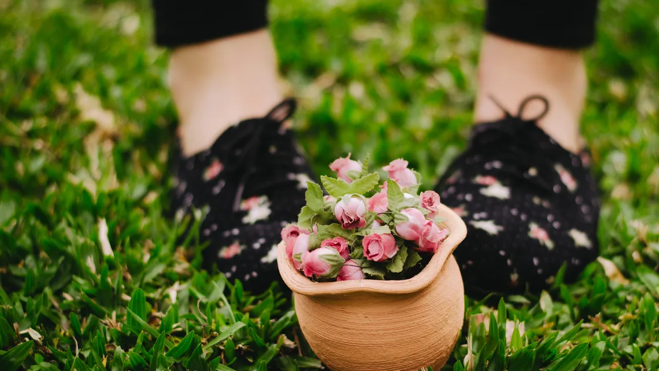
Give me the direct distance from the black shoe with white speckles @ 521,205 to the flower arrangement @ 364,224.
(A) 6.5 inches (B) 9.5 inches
A
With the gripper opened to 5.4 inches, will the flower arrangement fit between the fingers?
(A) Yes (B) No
A
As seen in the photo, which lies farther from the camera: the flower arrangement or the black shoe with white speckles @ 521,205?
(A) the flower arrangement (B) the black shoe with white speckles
B
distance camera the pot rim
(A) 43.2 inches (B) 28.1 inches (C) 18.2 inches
C
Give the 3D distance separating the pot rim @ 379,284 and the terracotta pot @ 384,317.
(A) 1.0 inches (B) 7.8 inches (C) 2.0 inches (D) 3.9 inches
A
